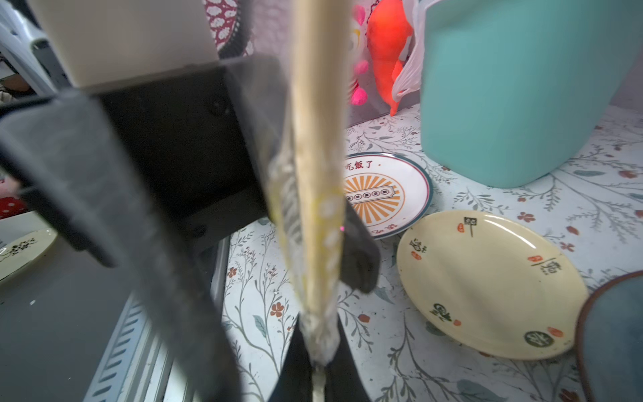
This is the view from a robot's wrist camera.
Note to self: check how much farther pixel (510, 69) is from the camera than pixel (569, 381).
A: 0.143 m
B: 0.033 m
C: 0.069 m
D: 0.016 m
C: 0.069 m

which one closer to camera, pixel (570, 284) or pixel (429, 52)?
A: pixel (429, 52)
B: pixel (570, 284)
B: pixel (570, 284)

What's the camera's distance to pixel (413, 222)?
A: 0.276 m
B: 0.412 m
A: 0.276 m

Is it the case that pixel (427, 274) lies farther from the camera than pixel (404, 127)?
A: Yes
B: No
B: No

Can you estimate how far pixel (413, 222) is from pixel (510, 69)?
A: 0.179 m
B: 0.329 m
A: 0.179 m

Find the distance between pixel (404, 127) and pixel (570, 284).
A: 0.390 m
B: 0.045 m
C: 0.191 m
D: 0.093 m
A: 0.390 m

